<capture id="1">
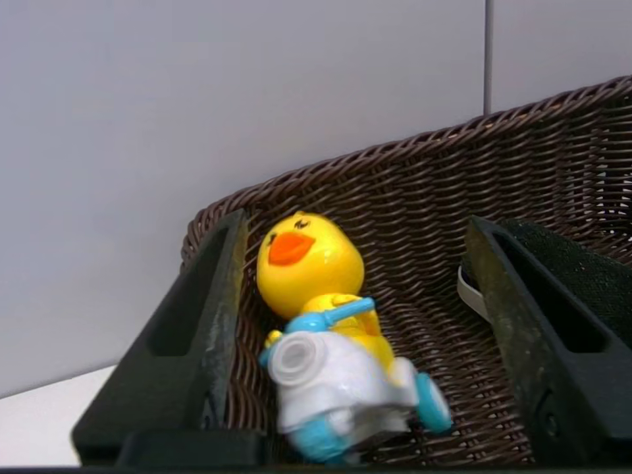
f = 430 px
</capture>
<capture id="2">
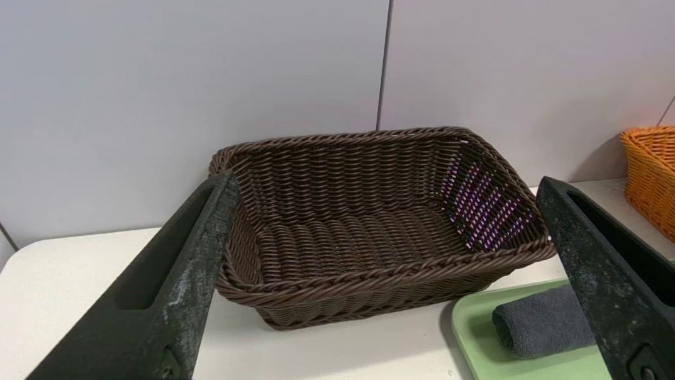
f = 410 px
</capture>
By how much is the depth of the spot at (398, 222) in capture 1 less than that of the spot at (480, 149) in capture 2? 0.189 meters
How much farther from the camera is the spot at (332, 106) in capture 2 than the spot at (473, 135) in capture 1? 0.191 meters
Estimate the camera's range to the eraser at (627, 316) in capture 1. ~0.189 meters
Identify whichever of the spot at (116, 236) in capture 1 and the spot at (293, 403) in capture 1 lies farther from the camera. The spot at (116, 236) in capture 1
